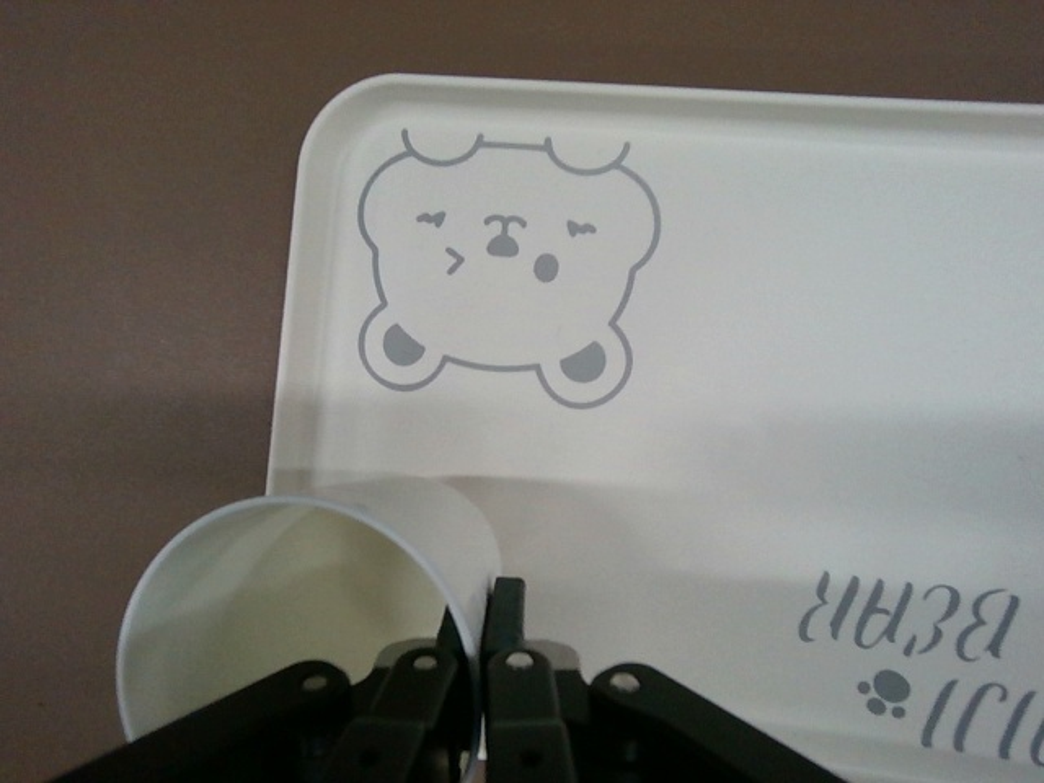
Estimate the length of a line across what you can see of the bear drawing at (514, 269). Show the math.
Actual span ≈ 9.1 cm
Edge pixels: (371, 260), (635, 278)
Apparent span = √((635 - 371)² + (278 - 260)²) = 265 px
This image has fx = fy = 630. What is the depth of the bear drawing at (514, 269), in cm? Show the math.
Distance from the camera = focal length · actual span / apparent span = 630 · 9.1 / 265 = 21.6 cm
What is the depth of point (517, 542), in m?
0.214
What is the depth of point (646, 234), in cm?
21.1
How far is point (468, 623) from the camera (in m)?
0.127
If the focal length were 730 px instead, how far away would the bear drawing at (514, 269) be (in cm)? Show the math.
Distance from the camera = focal length · actual span / apparent span = 730 · 9.1 / 265 = 25.1 cm
